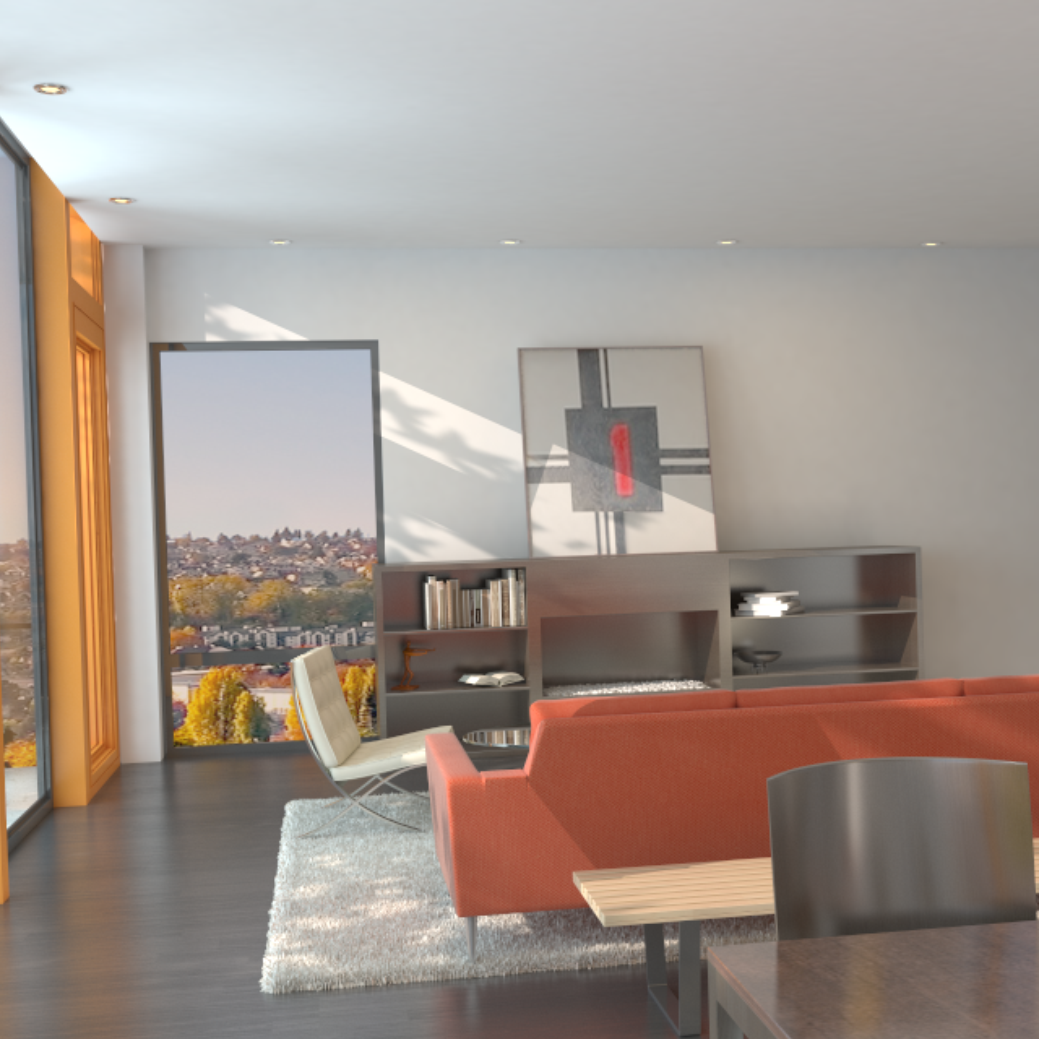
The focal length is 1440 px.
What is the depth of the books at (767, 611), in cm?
904.9
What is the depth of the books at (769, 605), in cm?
904.9
